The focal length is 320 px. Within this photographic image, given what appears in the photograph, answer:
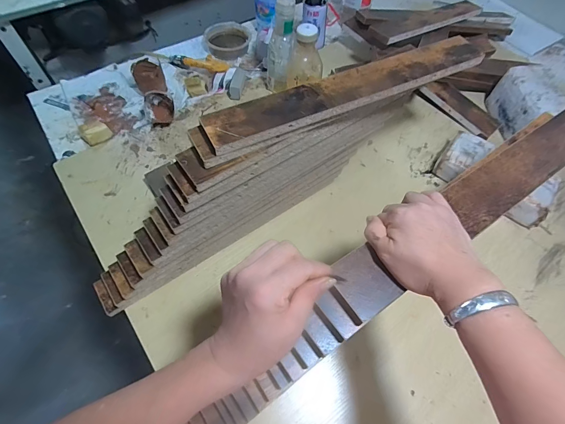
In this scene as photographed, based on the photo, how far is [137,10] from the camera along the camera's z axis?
140.6 cm

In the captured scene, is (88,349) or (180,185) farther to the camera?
(88,349)

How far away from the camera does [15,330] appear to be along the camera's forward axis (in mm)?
1324

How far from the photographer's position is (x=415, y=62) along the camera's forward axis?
0.494m

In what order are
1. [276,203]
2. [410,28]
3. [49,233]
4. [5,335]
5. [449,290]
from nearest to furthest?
[449,290] < [276,203] < [410,28] < [5,335] < [49,233]

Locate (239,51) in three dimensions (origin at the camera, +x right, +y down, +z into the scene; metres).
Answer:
(-0.121, -0.447, 0.887)

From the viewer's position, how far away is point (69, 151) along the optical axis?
0.684 metres

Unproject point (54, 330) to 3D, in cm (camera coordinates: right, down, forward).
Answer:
(-95.2, 49.4, 133.1)

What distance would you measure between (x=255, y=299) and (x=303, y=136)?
0.291 metres

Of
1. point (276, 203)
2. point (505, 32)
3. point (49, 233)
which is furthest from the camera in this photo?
point (49, 233)

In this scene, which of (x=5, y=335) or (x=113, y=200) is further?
(x=5, y=335)

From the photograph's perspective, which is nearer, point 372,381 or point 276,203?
point 372,381

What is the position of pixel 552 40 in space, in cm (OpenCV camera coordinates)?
(81.8, -52.1, 96.7)

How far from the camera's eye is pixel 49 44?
51.47 inches

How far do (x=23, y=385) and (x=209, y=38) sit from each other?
4.857ft

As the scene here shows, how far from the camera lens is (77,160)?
667 mm

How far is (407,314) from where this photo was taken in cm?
51.6

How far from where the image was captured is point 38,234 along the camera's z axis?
1.542 metres

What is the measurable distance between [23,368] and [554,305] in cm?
174.4

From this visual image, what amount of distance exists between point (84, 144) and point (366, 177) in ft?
1.995

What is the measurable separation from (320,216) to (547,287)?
1.376 ft

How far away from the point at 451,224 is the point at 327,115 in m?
0.219

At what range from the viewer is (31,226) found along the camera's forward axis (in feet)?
5.015
